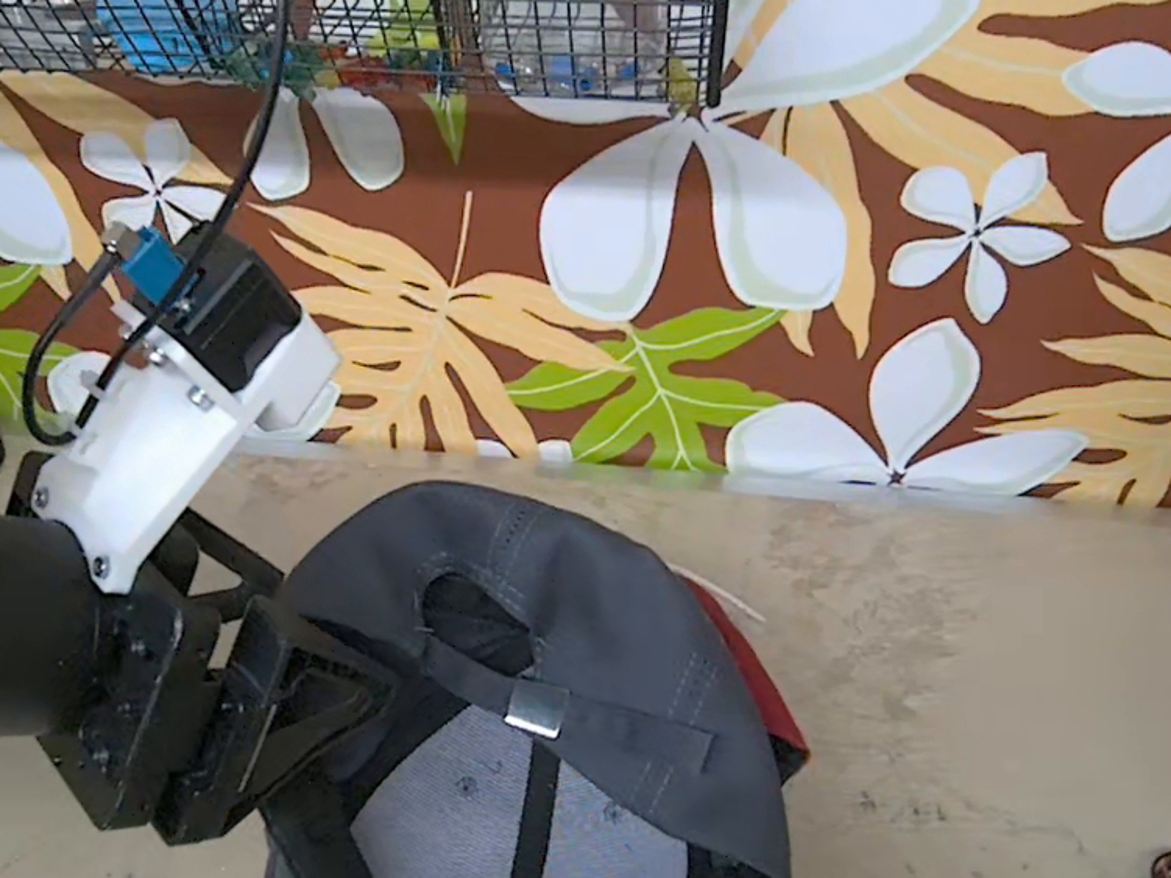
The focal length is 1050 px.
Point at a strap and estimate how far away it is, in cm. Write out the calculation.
Pixel: (540, 708)
Edges: (423, 665), (705, 763)
Span in pixels = √((705 - 423)² + (763 - 665)²) = 299 px
Real span ≈ 11.1 cm
Depth = focal length · real span / span in pixels = 1050 · 11.1 / 299 = 39.0 cm
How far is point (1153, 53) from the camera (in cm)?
53.8
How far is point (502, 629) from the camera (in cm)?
40.9
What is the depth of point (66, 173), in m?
0.675
